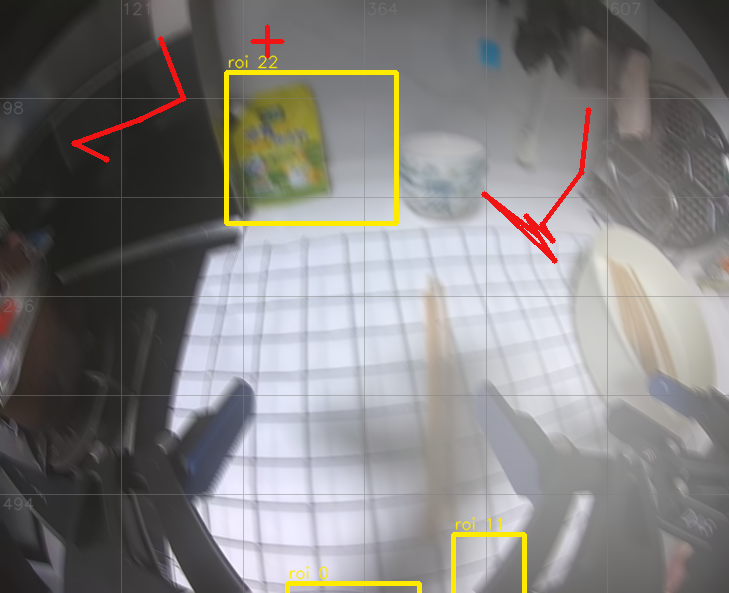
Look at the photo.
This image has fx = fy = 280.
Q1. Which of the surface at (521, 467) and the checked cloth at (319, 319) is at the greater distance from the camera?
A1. checked cloth at (319, 319)

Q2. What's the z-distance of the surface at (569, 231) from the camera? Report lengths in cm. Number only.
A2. 37

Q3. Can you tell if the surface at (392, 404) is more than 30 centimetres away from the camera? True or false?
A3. False

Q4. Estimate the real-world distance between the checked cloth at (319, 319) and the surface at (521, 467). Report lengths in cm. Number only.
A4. 23

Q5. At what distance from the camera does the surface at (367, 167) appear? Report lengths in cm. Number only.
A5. 40

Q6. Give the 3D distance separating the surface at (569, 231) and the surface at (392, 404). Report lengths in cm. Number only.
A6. 42

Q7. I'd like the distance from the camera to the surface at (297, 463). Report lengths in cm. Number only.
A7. 20

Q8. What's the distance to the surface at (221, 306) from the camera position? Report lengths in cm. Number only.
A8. 28

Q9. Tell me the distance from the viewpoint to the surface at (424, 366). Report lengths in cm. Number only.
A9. 25

